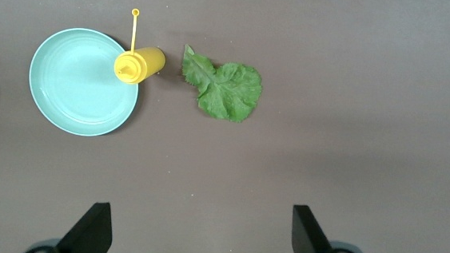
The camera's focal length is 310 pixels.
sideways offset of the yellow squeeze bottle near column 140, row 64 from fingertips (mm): 105 left
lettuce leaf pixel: column 228, row 92
